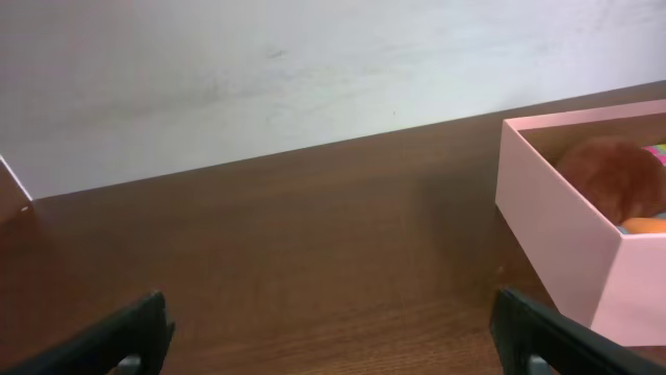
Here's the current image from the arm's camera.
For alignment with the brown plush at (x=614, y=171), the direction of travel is right.
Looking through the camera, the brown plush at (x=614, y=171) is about 0.29 m away.
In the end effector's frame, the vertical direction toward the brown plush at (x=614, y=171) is down.
